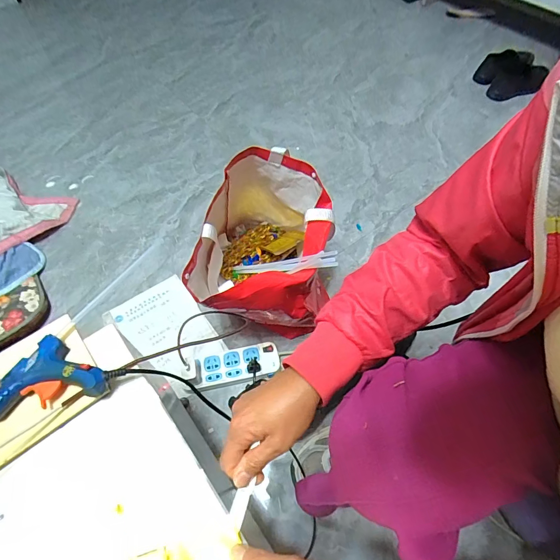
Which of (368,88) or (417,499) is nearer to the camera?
(417,499)

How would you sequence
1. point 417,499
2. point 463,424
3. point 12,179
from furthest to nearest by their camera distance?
point 12,179 > point 463,424 > point 417,499

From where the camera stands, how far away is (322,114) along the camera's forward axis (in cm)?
118.9

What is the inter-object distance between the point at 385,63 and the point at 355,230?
812 millimetres

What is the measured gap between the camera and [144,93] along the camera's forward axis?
1.254 m

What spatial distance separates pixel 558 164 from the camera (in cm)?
19.3

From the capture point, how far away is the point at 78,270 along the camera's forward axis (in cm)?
92.1

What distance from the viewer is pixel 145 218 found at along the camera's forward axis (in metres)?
0.987

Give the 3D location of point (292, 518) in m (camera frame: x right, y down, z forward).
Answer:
(0.023, 0.425, 0.645)

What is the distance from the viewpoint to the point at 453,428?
0.269 m

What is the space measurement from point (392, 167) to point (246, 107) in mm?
518

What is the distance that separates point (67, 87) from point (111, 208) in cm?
62.3

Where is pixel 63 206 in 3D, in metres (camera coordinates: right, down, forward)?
(-0.602, -0.206, 1.009)

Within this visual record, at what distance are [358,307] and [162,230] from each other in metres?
0.738

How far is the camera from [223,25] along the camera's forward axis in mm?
1546

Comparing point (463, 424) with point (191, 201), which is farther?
point (191, 201)

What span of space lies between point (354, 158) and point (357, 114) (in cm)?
21.2

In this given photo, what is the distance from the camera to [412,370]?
0.311 m

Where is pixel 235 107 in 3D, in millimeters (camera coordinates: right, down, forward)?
(-146, -570, 1199)

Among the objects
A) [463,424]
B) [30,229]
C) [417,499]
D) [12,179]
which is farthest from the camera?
[12,179]

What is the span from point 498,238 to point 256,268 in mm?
510

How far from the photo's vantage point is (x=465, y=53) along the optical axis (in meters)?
1.387

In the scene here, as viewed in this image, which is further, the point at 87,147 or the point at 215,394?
the point at 87,147
